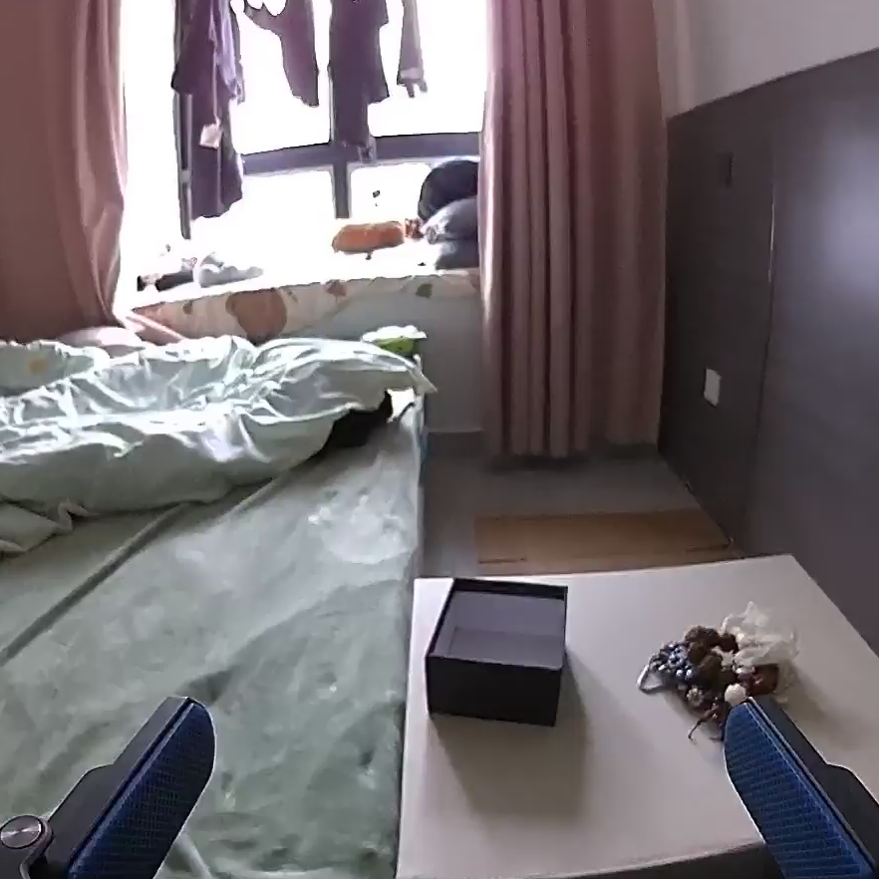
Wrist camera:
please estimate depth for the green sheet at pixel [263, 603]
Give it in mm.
597 millimeters
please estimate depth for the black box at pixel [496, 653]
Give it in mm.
449 millimeters
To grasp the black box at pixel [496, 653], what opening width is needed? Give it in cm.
10.3 centimeters
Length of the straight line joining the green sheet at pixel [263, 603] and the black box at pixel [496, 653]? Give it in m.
0.272 meters
